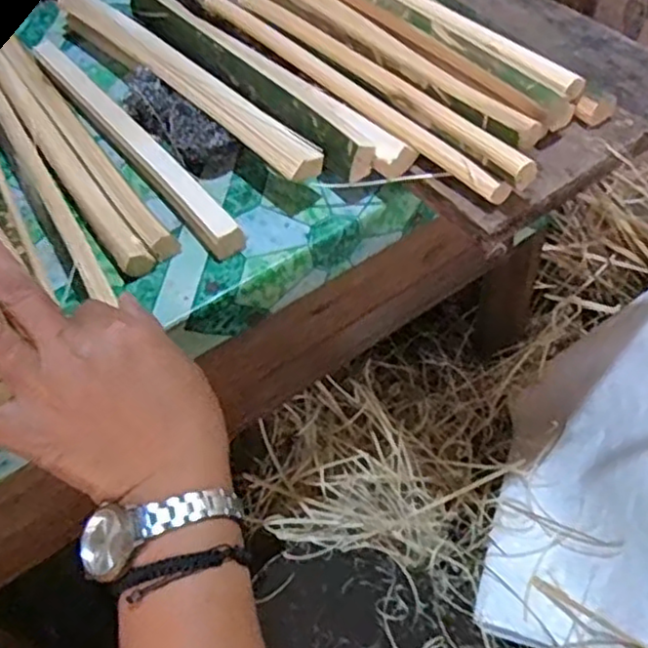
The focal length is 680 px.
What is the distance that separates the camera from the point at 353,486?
60.2 cm

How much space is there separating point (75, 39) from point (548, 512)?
22.81 inches

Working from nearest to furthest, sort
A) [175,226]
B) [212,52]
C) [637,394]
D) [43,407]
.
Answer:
1. [43,407]
2. [175,226]
3. [212,52]
4. [637,394]

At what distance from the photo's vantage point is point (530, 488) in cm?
62.9

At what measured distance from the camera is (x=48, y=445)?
0.985ft

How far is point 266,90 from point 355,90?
61mm

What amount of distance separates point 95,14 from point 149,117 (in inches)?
5.02

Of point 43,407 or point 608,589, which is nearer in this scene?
point 43,407

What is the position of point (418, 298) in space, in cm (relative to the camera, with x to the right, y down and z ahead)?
(7.5, -2.1, 54.1)

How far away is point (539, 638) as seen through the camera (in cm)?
49.9

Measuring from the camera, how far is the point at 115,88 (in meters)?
0.545

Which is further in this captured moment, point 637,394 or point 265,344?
point 637,394

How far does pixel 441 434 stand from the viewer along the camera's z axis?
0.708 meters

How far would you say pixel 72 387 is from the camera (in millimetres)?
299

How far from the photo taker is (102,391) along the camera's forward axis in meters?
0.302

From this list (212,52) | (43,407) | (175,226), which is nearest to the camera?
(43,407)

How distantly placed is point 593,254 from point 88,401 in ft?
2.028

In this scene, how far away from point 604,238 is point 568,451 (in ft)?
0.837

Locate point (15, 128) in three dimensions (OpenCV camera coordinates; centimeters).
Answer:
(-22.0, -13.9, 48.8)

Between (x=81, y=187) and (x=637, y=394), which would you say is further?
(x=637, y=394)

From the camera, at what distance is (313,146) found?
426 mm

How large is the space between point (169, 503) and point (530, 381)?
483 millimetres

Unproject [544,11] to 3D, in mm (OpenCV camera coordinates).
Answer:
(170, -241, 528)
